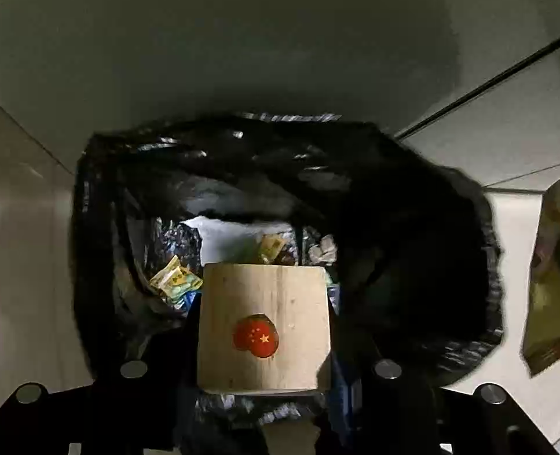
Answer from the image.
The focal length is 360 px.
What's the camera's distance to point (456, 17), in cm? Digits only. 15.3
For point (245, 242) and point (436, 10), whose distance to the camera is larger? point (245, 242)
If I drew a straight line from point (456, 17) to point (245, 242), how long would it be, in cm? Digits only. 52.8
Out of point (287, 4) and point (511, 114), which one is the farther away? point (511, 114)
